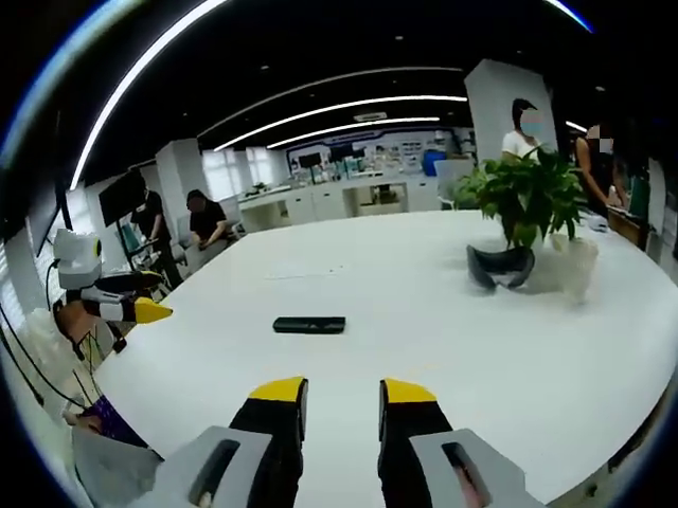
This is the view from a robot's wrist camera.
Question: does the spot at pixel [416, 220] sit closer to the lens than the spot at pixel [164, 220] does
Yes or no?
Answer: yes

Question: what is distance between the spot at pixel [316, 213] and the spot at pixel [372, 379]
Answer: The distance of the spot at pixel [316, 213] from the spot at pixel [372, 379] is about 251.8 cm.

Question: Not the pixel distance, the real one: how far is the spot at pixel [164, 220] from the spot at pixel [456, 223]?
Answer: The straight-line distance between the spot at pixel [164, 220] and the spot at pixel [456, 223] is 261.9 cm.

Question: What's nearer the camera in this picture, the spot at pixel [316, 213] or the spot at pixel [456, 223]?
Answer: Between the spot at pixel [316, 213] and the spot at pixel [456, 223], the one more in the foreground is the spot at pixel [456, 223].

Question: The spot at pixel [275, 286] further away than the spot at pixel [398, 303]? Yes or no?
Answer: yes

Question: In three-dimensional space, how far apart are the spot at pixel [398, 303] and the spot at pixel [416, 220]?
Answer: The distance of the spot at pixel [398, 303] from the spot at pixel [416, 220] is about 58.6 cm.

